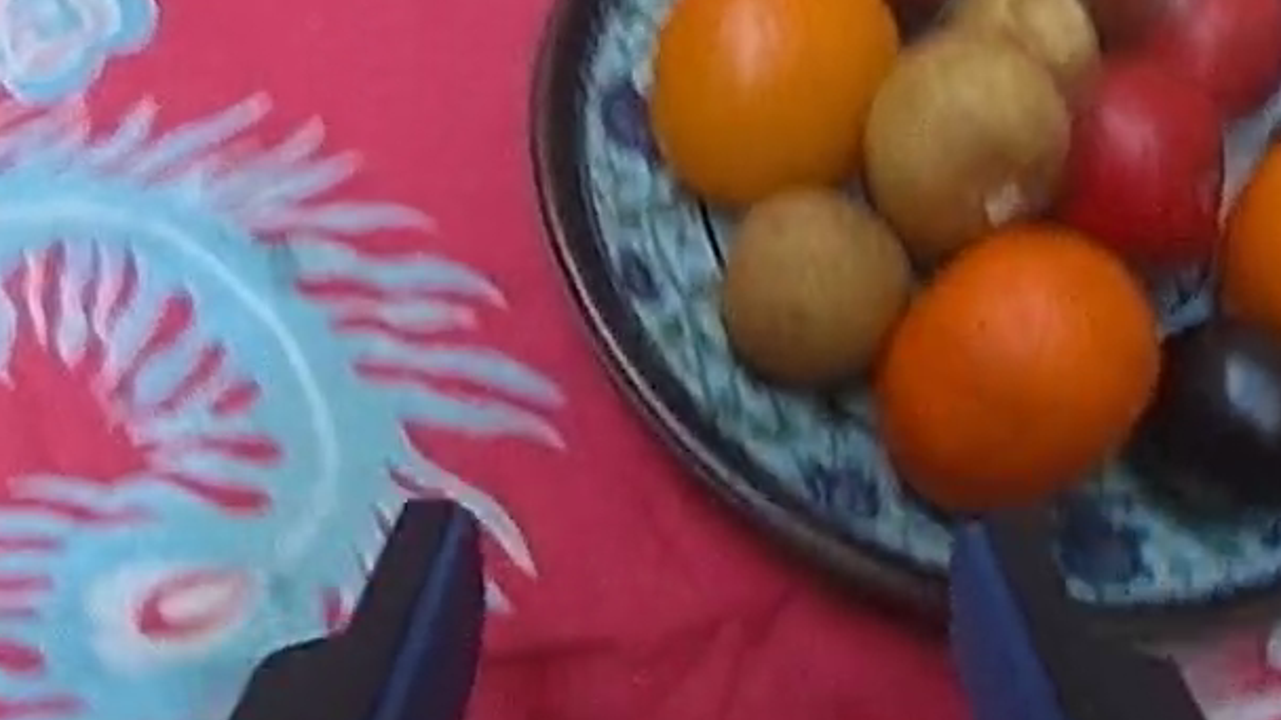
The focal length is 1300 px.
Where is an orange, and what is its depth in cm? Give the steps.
Position in the image: (1026, 360)
Endpoints: (907, 483), (1123, 267)
Size in the image = √((1123 − 907)² + (483 − 267)²) = 305 px
Physical size ≈ 3.4 cm
Distance from the camera = focal length × physical size ÷ size in the image = 1300 × 3.4 ÷ 305 = 14.5 cm
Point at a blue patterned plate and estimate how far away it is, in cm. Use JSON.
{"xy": [638, 254], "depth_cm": 16.8}
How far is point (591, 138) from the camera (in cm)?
17.5
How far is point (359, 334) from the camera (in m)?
0.166
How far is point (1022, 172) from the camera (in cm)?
14.7
